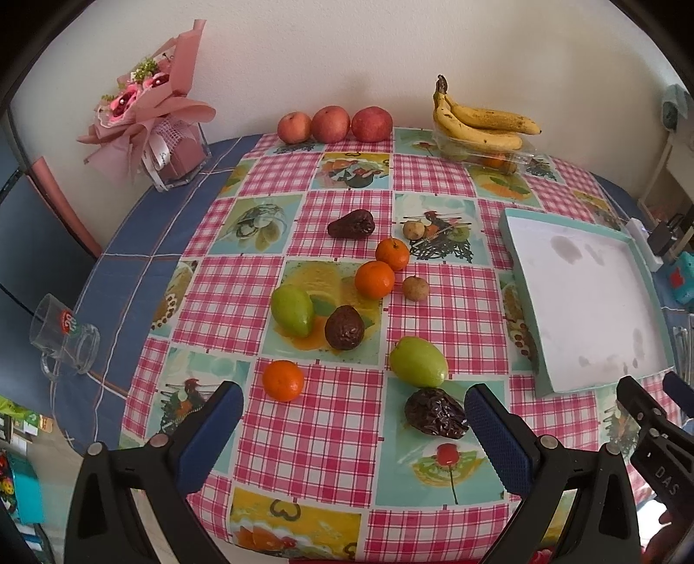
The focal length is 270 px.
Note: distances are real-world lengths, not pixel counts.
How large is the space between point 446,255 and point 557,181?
14.47 inches

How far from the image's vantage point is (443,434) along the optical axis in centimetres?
18.5

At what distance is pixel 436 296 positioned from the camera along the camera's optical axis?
0.27 metres

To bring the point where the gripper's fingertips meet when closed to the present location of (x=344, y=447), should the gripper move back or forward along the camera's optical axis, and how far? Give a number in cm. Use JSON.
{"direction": "forward", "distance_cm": 7.0}

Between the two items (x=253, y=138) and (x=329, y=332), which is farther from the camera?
(x=253, y=138)

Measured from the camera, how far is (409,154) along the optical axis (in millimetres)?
414

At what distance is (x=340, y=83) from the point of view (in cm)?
40.6

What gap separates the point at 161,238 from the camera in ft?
1.19

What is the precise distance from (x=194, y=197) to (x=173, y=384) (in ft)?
1.14

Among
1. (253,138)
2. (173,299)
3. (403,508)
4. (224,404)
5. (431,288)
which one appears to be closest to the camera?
(224,404)

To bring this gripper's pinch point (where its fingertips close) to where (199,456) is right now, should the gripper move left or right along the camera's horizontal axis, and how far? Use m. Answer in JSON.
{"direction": "left", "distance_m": 0.048}

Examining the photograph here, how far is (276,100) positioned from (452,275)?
53.4 cm

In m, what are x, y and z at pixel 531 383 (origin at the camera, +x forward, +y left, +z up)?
(0.213, -0.180, -0.077)

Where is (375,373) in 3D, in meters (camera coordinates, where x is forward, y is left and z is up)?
(0.234, -0.022, -0.061)

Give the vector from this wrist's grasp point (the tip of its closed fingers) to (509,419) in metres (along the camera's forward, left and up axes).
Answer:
(-0.057, -0.054, -0.004)

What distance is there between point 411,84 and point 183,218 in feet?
1.66

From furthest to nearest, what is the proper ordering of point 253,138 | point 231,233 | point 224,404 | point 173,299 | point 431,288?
point 253,138
point 231,233
point 173,299
point 431,288
point 224,404

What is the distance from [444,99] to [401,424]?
479 mm

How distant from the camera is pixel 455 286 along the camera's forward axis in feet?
0.90

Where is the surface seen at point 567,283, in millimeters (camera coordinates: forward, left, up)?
(258, -278, 28)

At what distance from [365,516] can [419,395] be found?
0.370 ft

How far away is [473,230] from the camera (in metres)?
0.31

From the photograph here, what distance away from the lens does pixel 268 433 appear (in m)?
0.21

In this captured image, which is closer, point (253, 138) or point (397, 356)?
point (397, 356)

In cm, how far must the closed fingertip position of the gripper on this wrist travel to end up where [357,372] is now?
10.9

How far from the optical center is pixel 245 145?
19.33 inches

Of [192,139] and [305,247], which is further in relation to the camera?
[192,139]
